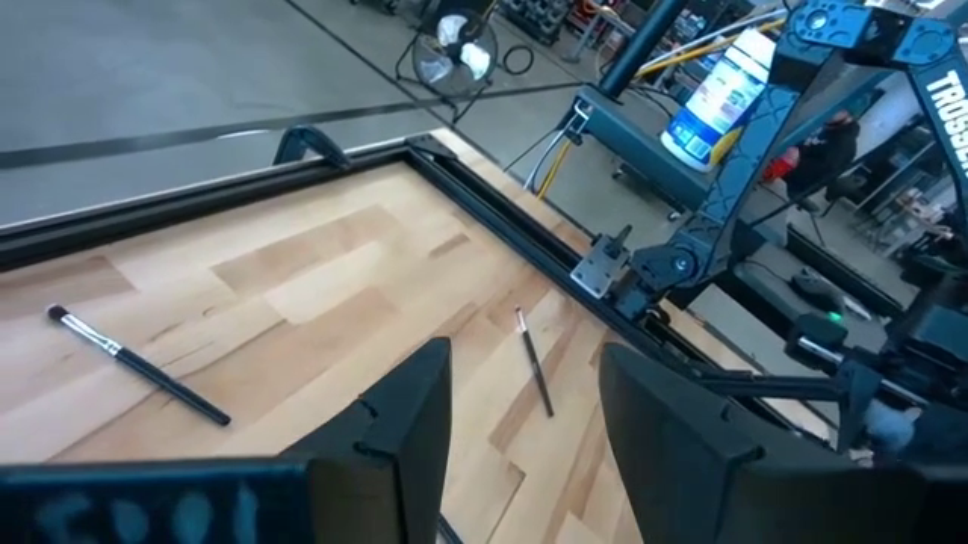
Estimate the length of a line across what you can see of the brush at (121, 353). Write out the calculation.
Actual size ≈ 13.5 cm
Edges: (49, 308), (229, 422)
Apparent size = √((229 - 49)² + (422 - 308)²) = 213 px
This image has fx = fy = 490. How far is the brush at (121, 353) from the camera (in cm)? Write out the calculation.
Distance from the camera = focal length · actual size / apparent size = 490 · 13.5 / 213 = 31.1 cm
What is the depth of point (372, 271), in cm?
49.1
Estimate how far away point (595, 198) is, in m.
3.182
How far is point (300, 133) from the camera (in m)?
0.556
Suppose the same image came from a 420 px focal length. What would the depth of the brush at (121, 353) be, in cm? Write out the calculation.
Distance from the camera = focal length · actual size / apparent size = 420 · 13.5 / 213 = 26.6 cm
